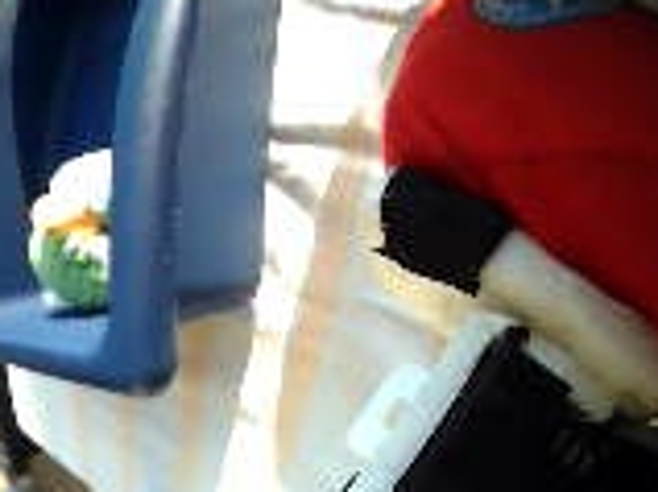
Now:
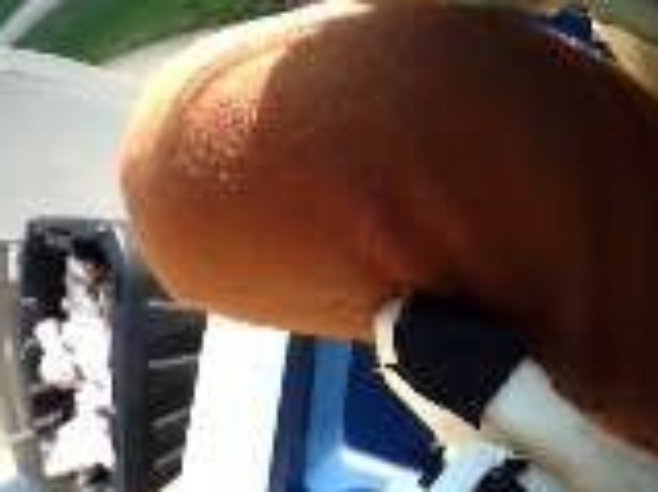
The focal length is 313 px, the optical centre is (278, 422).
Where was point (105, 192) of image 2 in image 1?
hidden
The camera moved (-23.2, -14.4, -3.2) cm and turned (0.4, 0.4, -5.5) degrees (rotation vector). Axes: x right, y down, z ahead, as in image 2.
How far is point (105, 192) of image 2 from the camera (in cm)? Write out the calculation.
In image 1: hidden, so can't triangulate
Estimated depth ≈ 90.6 cm
